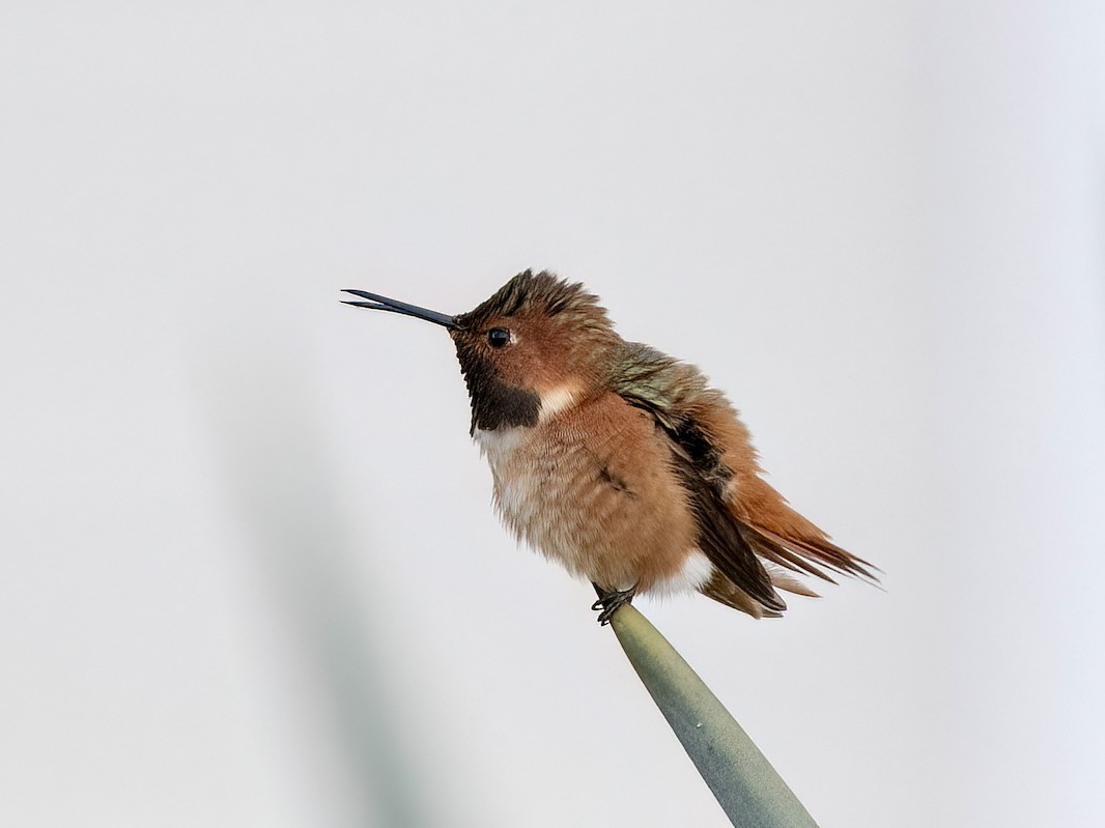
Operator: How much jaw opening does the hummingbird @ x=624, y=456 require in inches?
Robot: Approximately 1.3 inches
